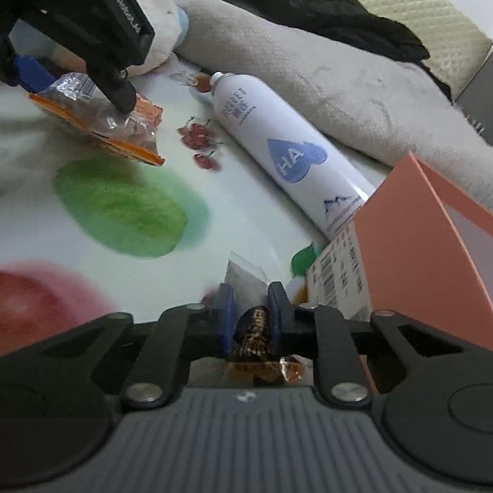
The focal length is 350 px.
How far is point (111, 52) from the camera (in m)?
0.155
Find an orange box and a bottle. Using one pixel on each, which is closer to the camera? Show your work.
Orange box: pixel (421, 250), depth ≈ 14.6 cm
Bottle: pixel (293, 153), depth ≈ 29.2 cm
Comparison: 14.6 < 29.2
Closer to the camera: orange box
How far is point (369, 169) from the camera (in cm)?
44.7
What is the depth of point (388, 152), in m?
0.447
